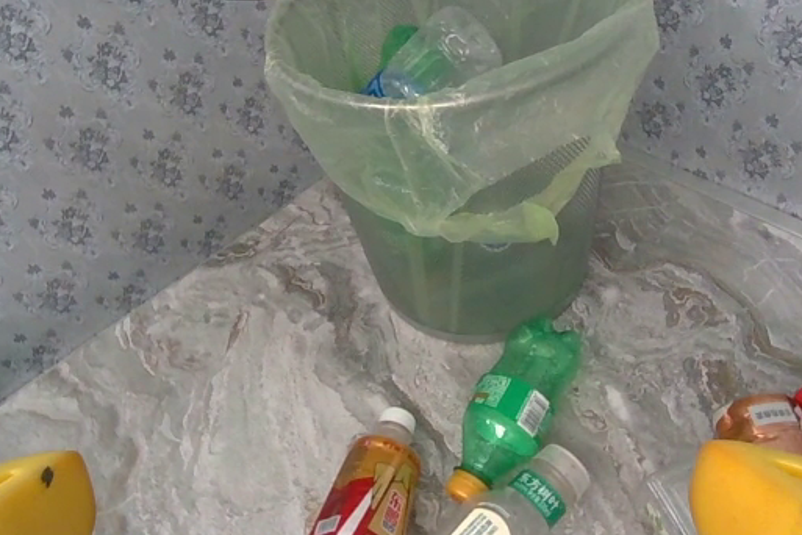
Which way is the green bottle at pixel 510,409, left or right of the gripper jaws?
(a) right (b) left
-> a
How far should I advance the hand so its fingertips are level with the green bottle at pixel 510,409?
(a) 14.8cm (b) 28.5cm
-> b
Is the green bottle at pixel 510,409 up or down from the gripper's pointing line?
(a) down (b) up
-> a
